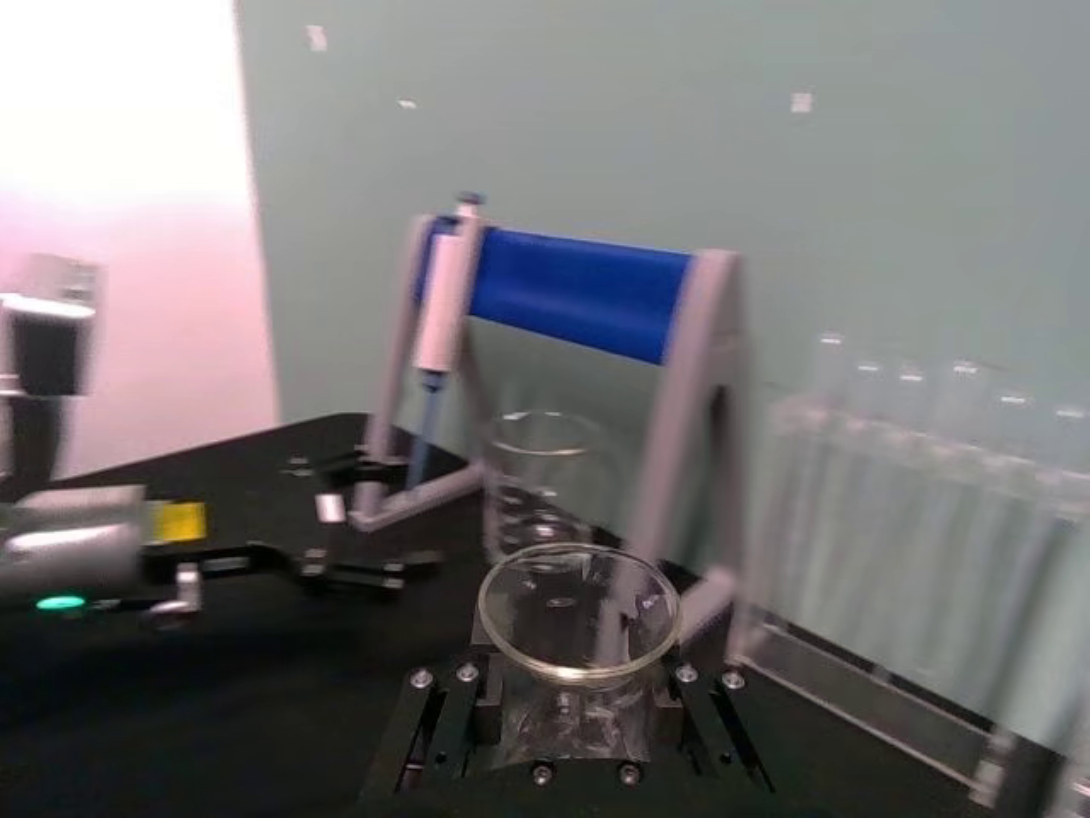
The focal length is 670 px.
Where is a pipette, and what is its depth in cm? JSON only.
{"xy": [448, 288], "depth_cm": 50.5}
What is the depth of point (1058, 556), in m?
0.369
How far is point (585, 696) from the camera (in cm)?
13.9
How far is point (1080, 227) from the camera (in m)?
0.331
